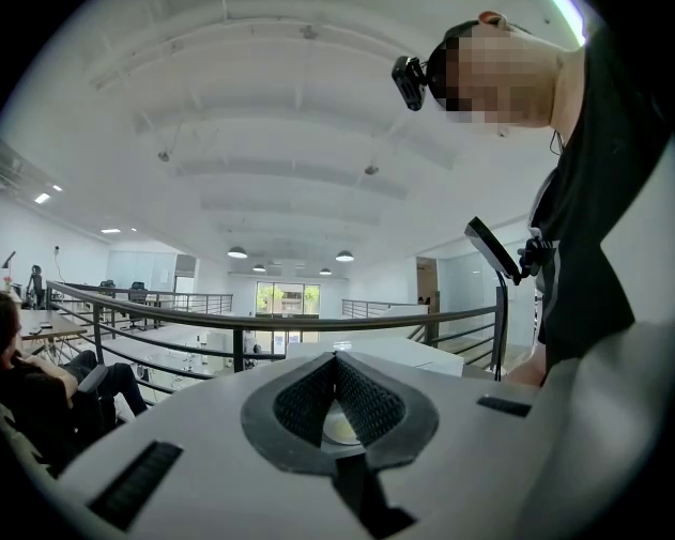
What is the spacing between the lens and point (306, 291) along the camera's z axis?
7363 mm

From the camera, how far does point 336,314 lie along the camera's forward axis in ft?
24.27

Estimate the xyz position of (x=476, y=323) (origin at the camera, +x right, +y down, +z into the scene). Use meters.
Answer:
(3.812, 1.463, 3.520)

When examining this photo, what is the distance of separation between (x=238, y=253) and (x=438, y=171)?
5374 mm

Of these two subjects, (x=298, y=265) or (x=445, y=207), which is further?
(x=298, y=265)

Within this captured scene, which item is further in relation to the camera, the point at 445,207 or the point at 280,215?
the point at 280,215

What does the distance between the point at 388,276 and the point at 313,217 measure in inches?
124.23

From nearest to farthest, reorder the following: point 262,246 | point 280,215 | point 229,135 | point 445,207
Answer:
point 229,135 < point 445,207 < point 280,215 < point 262,246

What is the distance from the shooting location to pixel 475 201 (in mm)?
2262

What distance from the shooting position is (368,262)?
606.4 centimetres

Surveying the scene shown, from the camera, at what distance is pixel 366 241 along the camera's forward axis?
6227 millimetres

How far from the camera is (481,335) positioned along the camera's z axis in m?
3.30

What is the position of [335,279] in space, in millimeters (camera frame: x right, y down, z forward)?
(-101, 458, 7622)

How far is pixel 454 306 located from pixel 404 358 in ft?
17.97

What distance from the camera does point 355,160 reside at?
118.77 inches

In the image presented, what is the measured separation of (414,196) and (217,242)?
666.1 centimetres

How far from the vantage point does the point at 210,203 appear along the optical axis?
152.62 inches
